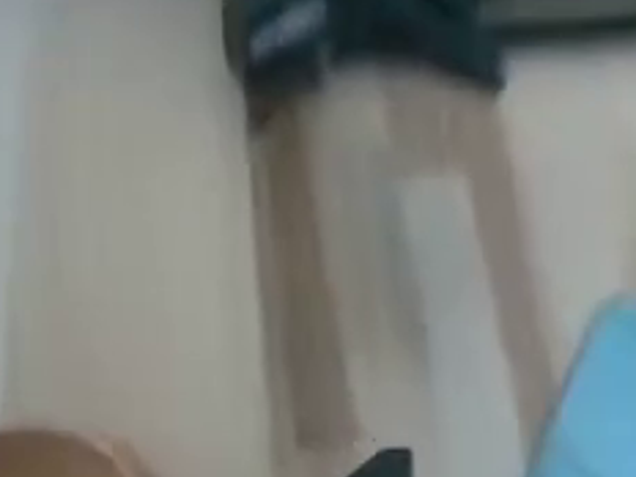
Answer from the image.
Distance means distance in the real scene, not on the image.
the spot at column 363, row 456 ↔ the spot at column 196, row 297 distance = 165 mm
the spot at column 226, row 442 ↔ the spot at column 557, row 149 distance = 363 mm
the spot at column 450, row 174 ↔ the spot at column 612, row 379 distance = 187 mm
